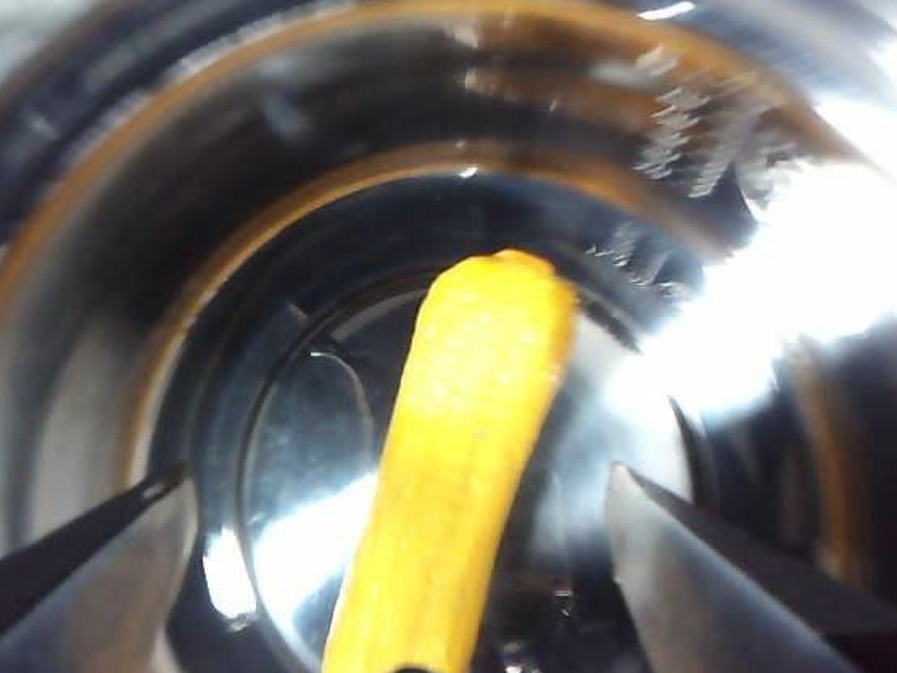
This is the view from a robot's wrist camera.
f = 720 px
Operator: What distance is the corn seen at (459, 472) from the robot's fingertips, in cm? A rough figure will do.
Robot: 3 cm
